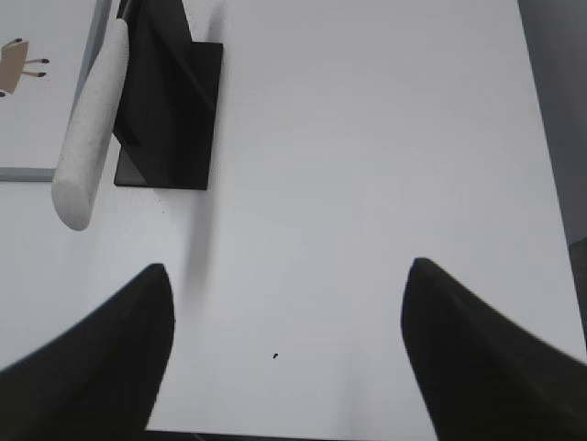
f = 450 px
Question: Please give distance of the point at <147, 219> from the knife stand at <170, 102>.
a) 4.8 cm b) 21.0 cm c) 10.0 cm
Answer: c

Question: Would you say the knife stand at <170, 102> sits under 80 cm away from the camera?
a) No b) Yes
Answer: b

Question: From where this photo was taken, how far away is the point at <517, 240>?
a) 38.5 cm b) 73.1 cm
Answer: a

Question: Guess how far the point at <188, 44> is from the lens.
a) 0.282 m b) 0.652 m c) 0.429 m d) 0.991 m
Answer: c

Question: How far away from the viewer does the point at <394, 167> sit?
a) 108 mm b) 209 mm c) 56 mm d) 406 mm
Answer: d

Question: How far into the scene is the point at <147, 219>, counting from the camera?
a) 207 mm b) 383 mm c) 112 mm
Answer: b

